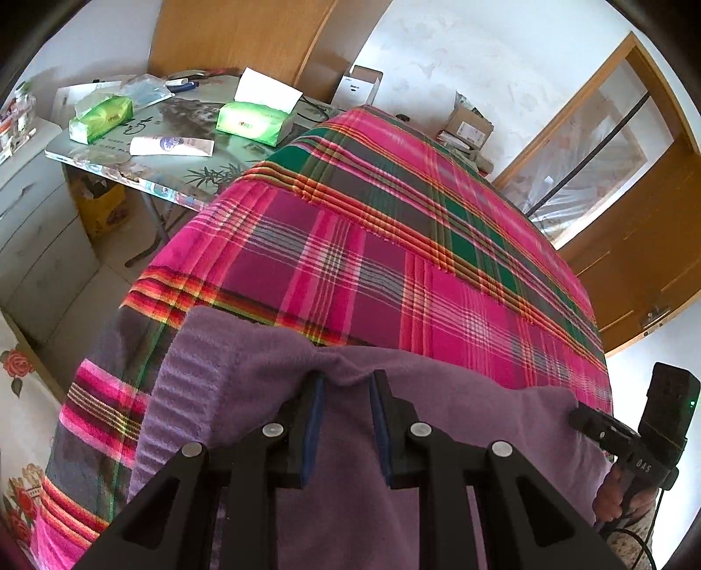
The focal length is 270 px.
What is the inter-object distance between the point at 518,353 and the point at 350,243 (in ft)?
0.64

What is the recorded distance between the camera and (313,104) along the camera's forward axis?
0.60 m

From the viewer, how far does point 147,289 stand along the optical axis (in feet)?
0.39

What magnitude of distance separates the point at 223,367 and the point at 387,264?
0.14 m

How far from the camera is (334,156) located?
244 mm

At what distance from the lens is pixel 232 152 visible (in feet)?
1.24

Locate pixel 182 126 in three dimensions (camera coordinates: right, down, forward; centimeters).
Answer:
(-32.2, -35.4, 36.2)

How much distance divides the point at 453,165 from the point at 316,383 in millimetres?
457

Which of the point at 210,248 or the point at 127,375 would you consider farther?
the point at 210,248

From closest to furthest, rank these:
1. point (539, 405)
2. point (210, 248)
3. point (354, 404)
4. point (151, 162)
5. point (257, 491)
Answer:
point (257, 491) → point (354, 404) → point (210, 248) → point (539, 405) → point (151, 162)

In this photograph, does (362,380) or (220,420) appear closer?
(220,420)

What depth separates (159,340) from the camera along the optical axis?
11.0cm

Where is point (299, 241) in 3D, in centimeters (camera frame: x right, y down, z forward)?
(-3.2, -4.5, 17.6)

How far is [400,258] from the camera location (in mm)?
211

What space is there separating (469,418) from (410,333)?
6.9 cm

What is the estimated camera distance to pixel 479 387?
157 mm

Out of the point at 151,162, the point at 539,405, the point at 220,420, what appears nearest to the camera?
the point at 220,420

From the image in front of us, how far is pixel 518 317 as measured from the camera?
0.851ft

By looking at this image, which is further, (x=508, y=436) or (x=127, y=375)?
(x=508, y=436)

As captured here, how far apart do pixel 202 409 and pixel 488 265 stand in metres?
0.30

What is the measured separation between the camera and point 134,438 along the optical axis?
0.275 ft

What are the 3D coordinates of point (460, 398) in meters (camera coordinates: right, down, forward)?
(0.068, 0.055, 0.146)

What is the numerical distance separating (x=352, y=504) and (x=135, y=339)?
13.0 cm
